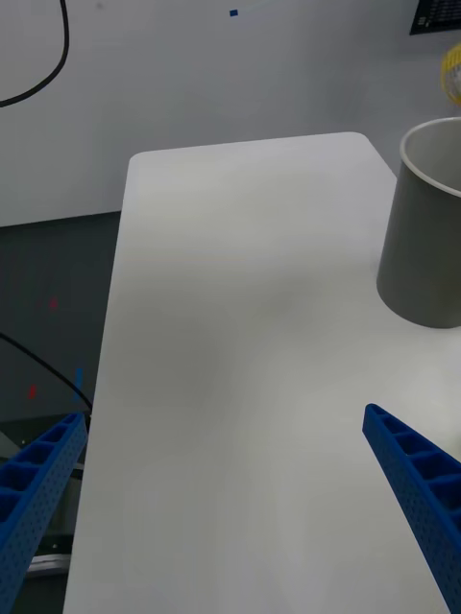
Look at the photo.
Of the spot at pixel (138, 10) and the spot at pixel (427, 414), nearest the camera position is the spot at pixel (427, 414).
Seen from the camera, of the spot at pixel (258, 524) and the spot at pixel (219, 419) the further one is the spot at pixel (219, 419).
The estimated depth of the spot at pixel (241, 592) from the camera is 13.6 inches.
